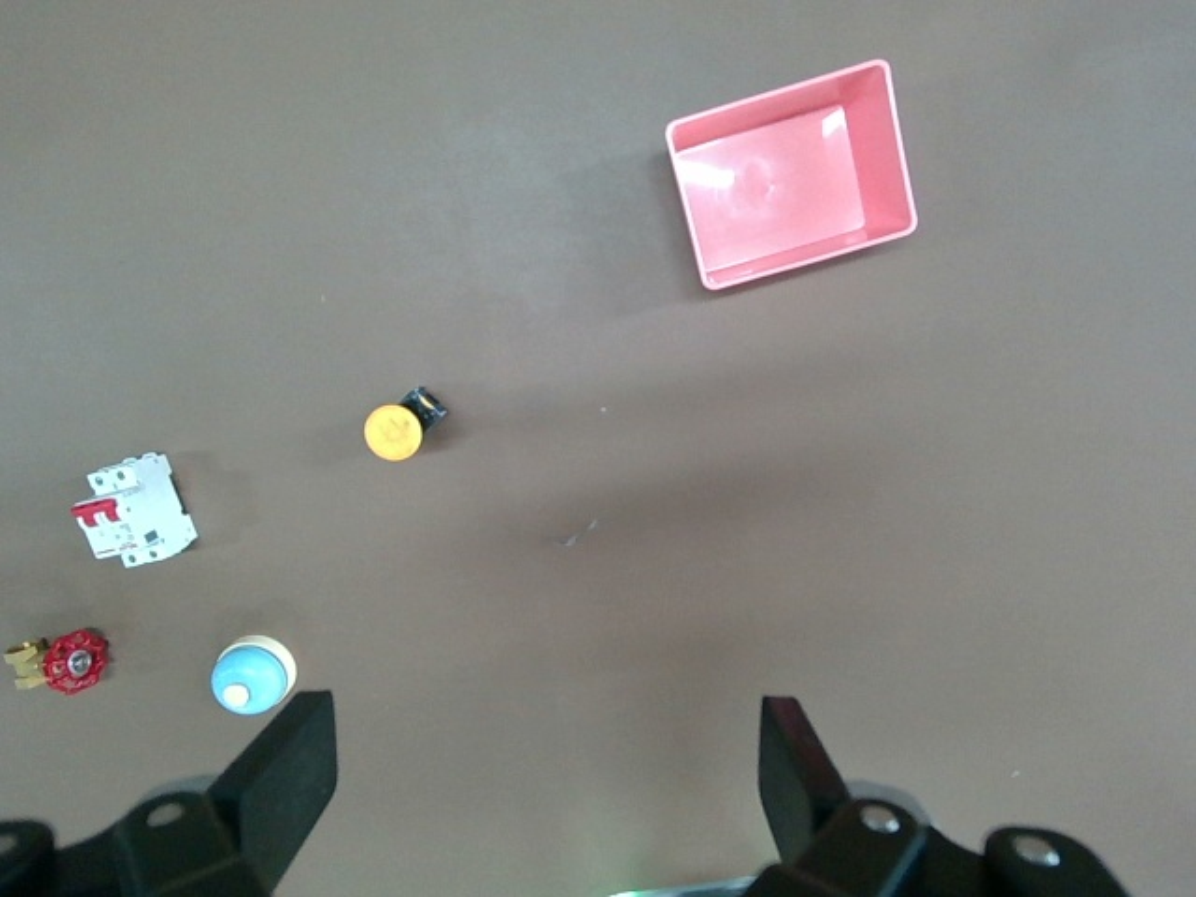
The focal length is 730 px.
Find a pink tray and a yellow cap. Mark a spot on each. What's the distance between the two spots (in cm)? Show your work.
Pink tray: pixel (791, 172), depth ≈ 52.5 cm
Yellow cap: pixel (393, 425), depth ≈ 49.4 cm
Offset across the image ≈ 33.6 cm
Depth offset = 52.5 - 49.4 = 3.1 cm
Distance = √(offset across the image² + depth offset²) = √(33.6² + 3.1²) = 33.7 cm
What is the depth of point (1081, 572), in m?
0.597
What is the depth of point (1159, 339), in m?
0.552
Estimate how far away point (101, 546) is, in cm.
53.0
